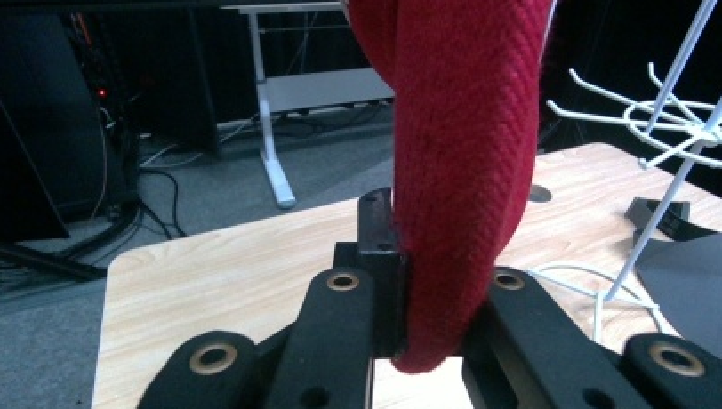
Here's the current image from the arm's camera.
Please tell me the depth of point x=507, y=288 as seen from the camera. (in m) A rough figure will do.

0.08

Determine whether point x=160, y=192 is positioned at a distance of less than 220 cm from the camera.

yes

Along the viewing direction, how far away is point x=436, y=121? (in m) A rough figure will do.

0.06

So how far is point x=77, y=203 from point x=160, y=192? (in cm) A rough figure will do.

29

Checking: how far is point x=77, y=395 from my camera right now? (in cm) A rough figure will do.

90

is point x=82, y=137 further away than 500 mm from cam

yes

